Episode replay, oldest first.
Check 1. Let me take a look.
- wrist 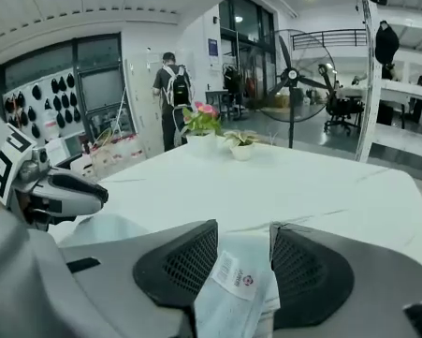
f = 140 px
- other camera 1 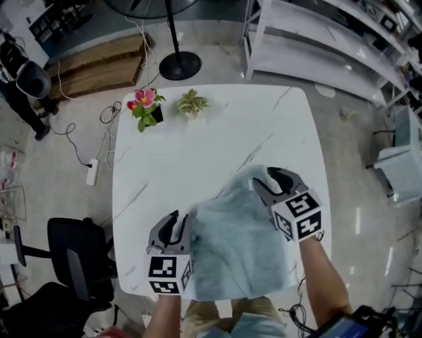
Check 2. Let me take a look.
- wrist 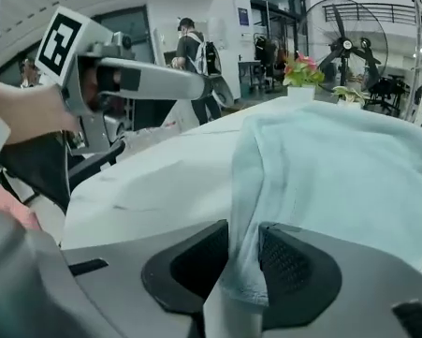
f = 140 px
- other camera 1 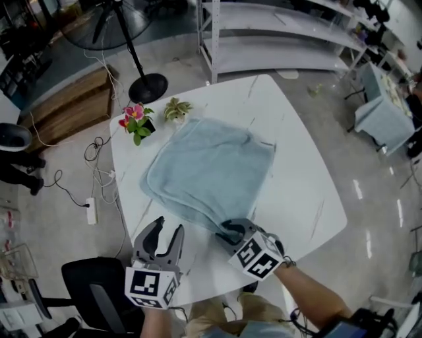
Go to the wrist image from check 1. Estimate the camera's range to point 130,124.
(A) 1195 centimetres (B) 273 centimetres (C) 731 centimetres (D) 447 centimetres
(B)
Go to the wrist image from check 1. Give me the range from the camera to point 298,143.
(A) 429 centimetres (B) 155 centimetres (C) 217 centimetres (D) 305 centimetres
(B)
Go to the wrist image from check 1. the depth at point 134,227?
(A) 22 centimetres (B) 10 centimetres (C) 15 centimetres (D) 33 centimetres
(A)
